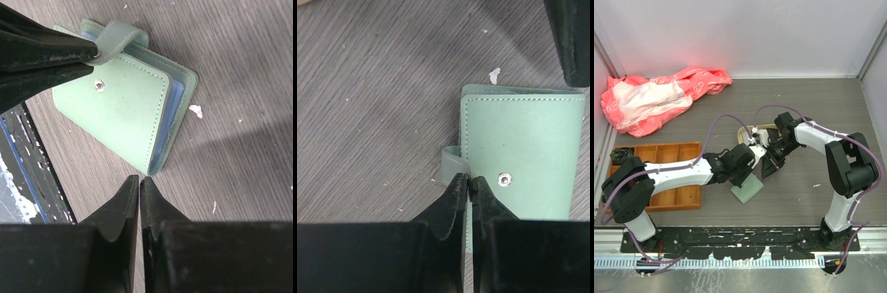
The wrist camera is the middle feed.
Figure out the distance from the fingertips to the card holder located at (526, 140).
Approximately 4.1 centimetres.
